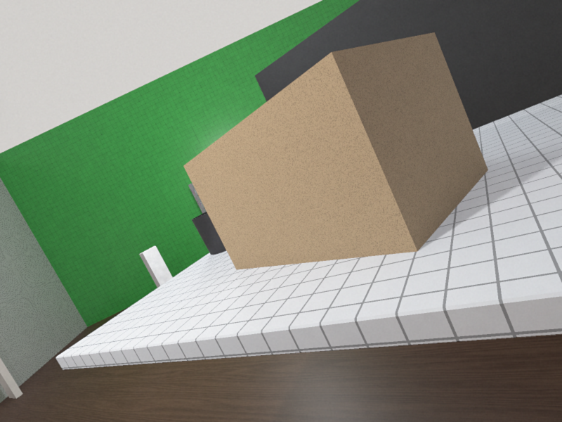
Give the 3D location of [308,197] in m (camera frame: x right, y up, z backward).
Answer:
(0.036, 0.017, -0.429)

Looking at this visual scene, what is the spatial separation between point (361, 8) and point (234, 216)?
1.11m

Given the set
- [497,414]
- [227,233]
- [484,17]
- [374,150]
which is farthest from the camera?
[484,17]

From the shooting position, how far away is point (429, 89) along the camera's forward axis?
1.448ft

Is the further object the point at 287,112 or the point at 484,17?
the point at 484,17

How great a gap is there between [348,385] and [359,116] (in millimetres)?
1163

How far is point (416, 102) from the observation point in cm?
41.3

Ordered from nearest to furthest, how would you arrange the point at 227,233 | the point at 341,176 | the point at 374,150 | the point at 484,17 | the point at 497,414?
the point at 374,150 → the point at 341,176 → the point at 227,233 → the point at 497,414 → the point at 484,17

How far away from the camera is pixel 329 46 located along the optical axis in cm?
136.5

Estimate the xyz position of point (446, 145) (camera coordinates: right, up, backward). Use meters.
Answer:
(0.218, 0.086, -0.440)

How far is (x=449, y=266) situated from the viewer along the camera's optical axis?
0.963 ft

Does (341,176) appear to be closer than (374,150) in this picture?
No

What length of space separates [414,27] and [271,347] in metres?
1.28

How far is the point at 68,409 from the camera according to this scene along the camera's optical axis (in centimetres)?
217.5

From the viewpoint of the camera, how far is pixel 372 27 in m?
1.27

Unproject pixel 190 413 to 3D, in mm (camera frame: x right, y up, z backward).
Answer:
(-407, -912, -1510)

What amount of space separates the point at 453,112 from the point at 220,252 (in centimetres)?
65.5

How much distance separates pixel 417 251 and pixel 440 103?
0.23 meters

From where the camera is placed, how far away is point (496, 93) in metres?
1.16

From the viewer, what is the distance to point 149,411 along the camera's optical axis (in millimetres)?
1687

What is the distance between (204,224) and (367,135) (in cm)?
65.2

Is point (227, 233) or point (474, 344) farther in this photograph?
point (474, 344)

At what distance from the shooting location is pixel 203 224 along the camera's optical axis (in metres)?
0.91
